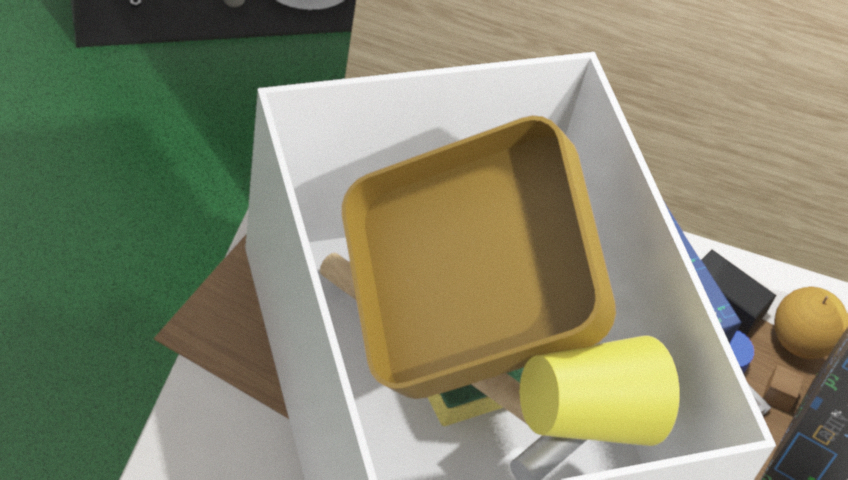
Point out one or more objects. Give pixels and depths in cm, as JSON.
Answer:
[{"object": "cup", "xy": [603, 392], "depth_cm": 116.1}]

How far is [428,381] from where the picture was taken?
1199 mm

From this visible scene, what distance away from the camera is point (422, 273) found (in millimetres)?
1270

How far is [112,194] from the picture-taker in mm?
2308

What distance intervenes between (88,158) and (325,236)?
1011 millimetres

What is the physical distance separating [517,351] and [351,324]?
0.25 metres

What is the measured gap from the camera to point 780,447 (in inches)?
51.84

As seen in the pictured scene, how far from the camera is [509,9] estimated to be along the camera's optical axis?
67.79 inches

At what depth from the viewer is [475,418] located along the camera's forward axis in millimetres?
1343

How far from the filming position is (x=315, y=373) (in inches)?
46.42

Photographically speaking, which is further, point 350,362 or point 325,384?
point 350,362

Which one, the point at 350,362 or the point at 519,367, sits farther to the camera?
the point at 350,362

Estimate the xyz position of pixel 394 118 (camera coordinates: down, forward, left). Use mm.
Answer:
(-106, 1322, 26)

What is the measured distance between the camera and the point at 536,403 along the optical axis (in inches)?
46.50

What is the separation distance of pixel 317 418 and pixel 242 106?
1.32 meters

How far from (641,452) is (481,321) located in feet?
0.71

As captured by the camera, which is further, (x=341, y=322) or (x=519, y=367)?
(x=341, y=322)

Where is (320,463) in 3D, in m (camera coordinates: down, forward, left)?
(0.178, 1.209, 0.082)
